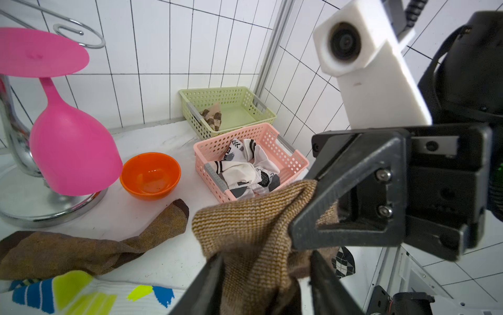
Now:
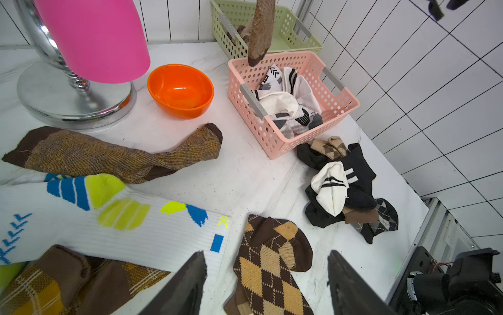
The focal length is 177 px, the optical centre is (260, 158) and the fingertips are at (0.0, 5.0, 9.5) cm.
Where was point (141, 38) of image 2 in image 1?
[113, 153]
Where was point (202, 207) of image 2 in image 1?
[168, 286]
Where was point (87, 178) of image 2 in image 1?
[54, 279]
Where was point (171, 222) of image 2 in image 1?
[137, 310]
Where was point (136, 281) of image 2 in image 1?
out of view
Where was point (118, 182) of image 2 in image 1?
[86, 277]
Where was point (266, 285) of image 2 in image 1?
out of view
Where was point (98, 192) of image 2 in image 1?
[65, 291]
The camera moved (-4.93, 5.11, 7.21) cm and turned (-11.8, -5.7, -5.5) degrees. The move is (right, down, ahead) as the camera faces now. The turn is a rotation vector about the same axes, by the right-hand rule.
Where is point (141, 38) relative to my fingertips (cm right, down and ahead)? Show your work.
Match in image 1: (113, 153)
Lens distortion: small, but non-square pixels can throw off triangulation
Depth ~ 19.7 cm
Right of the camera ~ -13.4 cm
Down from the camera ~ -12.5 cm
From the fingertips = (right, down, depth) - fingertips = (-13.4, -12.5, 19.7) - (0.0, 5.0, 9.5) = (-13.4, -17.5, 10.2) cm
If I closed now, would that point be between the fingertips? no
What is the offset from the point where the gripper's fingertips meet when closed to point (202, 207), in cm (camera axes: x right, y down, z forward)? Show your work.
Match in image 1: (168, 286)
Lens distortion: small, but non-square pixels can throw off triangulation
Depth ~ 29.1 cm
Right of the camera ~ -9.6 cm
Down from the camera ~ 7.6 cm
From the fingertips = (right, down, depth) - fingertips = (-9.6, 7.6, 29.1) - (0.0, 5.0, 9.5) = (-9.6, 2.6, 19.6) cm
If I closed now, would that point be between the fingertips? no
